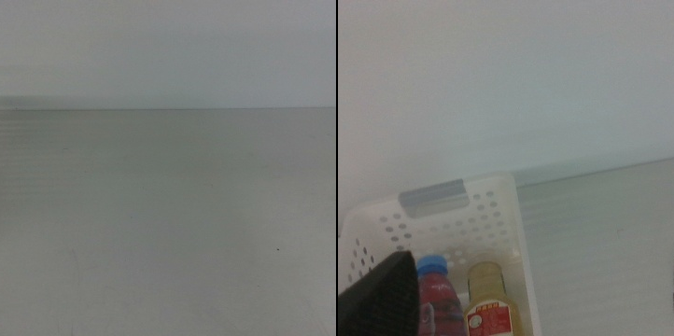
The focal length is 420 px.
Give the up/down error between the gripper's forward axis and the yellowish tea bottle located at [487, 298], measured in the wrist camera view.
Answer: down by 213 mm
Before approaching the blue-capped bottle located at [437, 294], how far must I move horizontally and vertically to be lined up?
Answer: left by 98 mm, down by 186 mm
Determine the axial distance between the fingertips and the yellowish tea bottle located at [487, 298].
Answer: 262 mm
Estimate how far the yellowish tea bottle located at [487, 298] sits to the left or right of the gripper tips.
Answer: left by 53 mm
